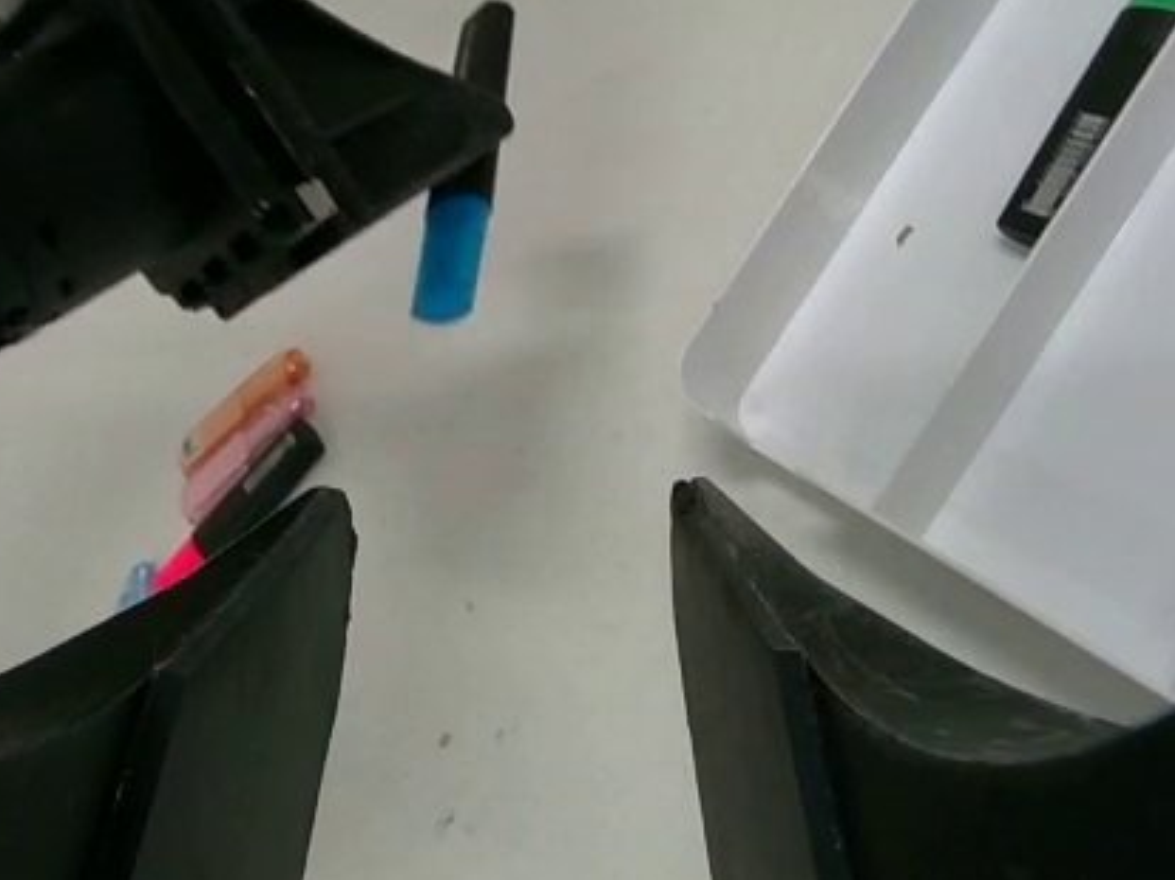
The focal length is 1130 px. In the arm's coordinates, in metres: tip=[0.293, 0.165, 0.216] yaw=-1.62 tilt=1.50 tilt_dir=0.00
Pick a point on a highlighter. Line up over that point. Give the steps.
Highlighter: pixel (464, 171)
Spot straight below the gripper: (1003, 785)
Offset right in the picture ≈ -0.074 m
Offset up in the picture ≈ 0.158 m
Picture right, in the arm's axes = (cos(yaw), sin(yaw)) = (cos(-1.62), sin(-1.62)) = (-0.049, -0.999)
Picture up, in the arm's axes = (-sin(yaw), cos(yaw)) = (0.999, -0.049)
Move = offset right · picture right + offset up · picture up = -0.074 · (-0.049, -0.999) + 0.158 · (0.999, -0.049) = (0.161, 0.066) m
New position = tip + move = (0.293, 0.165) + (0.161, 0.066) = (0.454, 0.231) m
Distance to move = √(0.161² + 0.066²) = 0.174 m
Lined up to begin with (within 0.02 m)? 0.174 ≥ 0.02, so no
